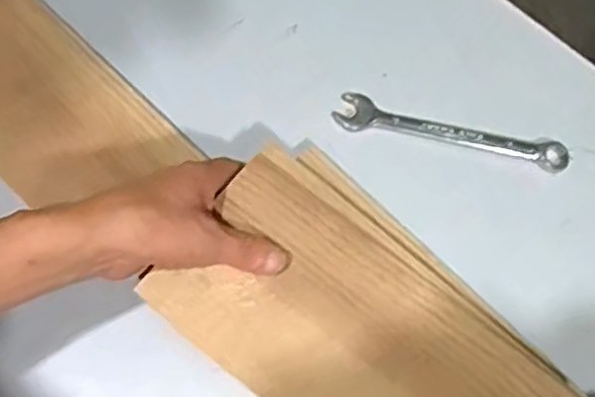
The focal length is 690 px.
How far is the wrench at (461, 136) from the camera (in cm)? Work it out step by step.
Edge pixels: (334, 111), (567, 167)
Physical size parallel to the image plane ≈ 20.2 cm
Size in the image = √((567 − 334)² + (167 − 111)²) = 240 px
Distance = focal length × physical size / size in the image = 690 × 20.2 / 240 = 58.1 cm
